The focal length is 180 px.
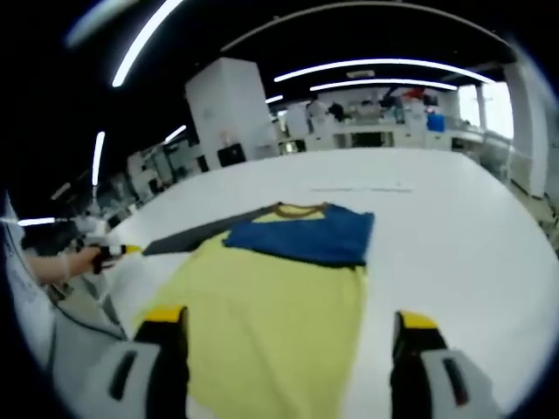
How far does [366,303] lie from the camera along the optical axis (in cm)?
19.4

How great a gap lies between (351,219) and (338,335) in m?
0.232

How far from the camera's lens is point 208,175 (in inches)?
52.85

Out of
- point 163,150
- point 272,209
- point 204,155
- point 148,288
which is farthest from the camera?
point 163,150

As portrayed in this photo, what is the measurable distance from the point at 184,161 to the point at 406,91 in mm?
7625

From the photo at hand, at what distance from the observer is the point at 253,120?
2.713 meters

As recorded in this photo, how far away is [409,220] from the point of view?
0.989 ft

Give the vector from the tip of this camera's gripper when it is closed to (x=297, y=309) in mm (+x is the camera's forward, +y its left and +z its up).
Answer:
(84, -1, -48)

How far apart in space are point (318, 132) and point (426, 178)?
6.978 ft

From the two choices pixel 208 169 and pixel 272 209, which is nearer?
pixel 272 209

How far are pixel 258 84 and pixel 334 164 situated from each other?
10.445ft

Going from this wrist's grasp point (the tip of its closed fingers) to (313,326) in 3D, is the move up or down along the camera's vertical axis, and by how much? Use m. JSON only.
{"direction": "down", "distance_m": 0.059}

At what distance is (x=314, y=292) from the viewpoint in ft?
0.746

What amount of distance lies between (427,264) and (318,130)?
2.460 meters

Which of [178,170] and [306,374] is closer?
[306,374]

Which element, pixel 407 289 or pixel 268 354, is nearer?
pixel 268 354

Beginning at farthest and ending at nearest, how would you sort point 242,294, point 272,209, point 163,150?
1. point 163,150
2. point 272,209
3. point 242,294

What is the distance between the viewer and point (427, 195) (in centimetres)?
35.9

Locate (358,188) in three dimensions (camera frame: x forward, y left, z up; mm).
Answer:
(470, -194, 102)

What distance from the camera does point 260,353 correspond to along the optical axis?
0.167 meters

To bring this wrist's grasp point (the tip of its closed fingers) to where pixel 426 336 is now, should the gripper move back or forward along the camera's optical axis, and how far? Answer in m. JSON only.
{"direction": "back", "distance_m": 0.068}

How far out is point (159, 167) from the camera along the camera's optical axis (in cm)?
453.7

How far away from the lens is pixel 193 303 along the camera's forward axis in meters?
0.252

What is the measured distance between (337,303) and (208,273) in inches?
9.19

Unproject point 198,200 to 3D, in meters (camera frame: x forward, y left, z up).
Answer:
(0.775, 0.414, 0.121)

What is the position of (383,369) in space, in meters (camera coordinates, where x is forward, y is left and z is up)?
(0.119, -0.093, -0.140)

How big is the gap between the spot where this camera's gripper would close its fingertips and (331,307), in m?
0.095
